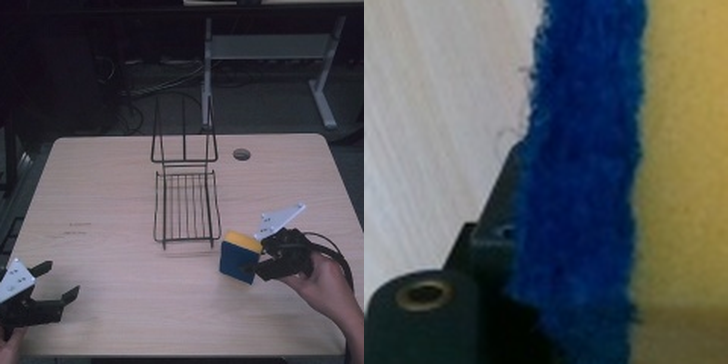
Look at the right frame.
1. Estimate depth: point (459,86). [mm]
214 mm.
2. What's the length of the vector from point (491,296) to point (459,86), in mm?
143 mm.
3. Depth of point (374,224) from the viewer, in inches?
8.0 in.
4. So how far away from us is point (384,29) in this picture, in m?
0.224 m.
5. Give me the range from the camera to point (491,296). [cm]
7.9 cm.
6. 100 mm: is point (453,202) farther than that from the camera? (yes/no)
Yes.
